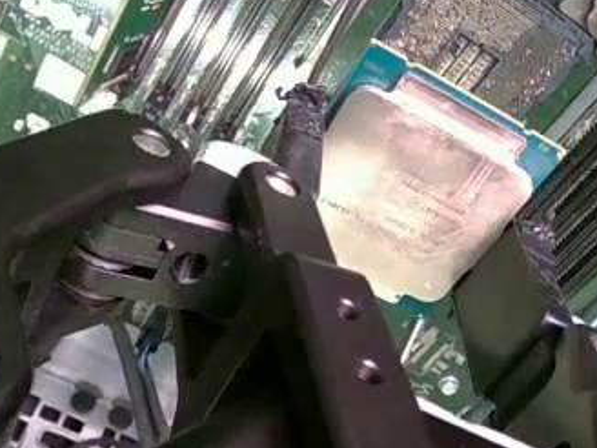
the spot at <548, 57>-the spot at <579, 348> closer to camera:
spot at <579, 348>
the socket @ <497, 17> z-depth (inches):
7.6
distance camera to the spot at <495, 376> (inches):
5.1
